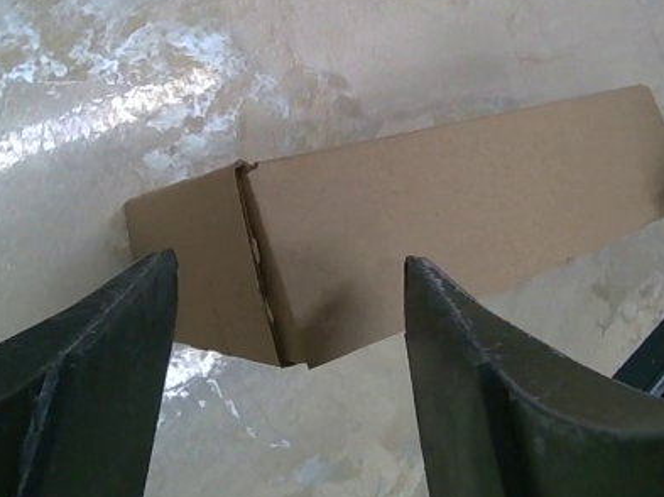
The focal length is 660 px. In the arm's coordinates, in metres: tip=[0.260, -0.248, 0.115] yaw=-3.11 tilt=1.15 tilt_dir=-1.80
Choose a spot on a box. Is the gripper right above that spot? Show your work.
Box: at (293, 247)
Where the gripper would land: (277, 271)
Gap right in the picture: about 0.003 m
Gap up in the picture: about 0.006 m
Picture right, in the arm's axes = (cos(yaw), sin(yaw)) = (cos(-3.11), sin(-3.11)) = (-1.000, -0.032)
Picture up, in the arm's axes = (-sin(yaw), cos(yaw)) = (0.032, -1.000)
Move = gap right * picture right + gap up * picture up = 0.003 * (-1.000, -0.032) + 0.006 * (0.032, -1.000) = (-0.003, -0.006) m
Goal = tip + move = (0.260, -0.248) + (-0.003, -0.006) = (0.257, -0.254) m
Distance to move = sqrt((-0.003)^2 + (-0.006)^2) = 0.007 m
Lined up (within 0.02 m)? 0.007 < 0.02, so yes
